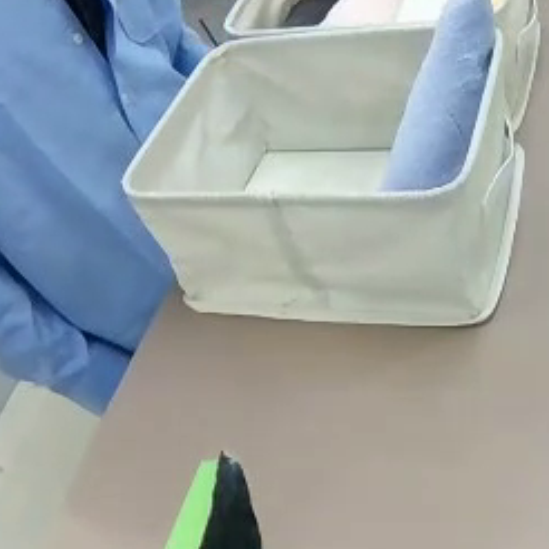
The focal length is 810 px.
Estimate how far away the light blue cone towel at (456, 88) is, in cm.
65.3
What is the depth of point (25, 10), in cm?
58.9
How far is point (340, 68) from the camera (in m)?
0.741
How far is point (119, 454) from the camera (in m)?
0.608
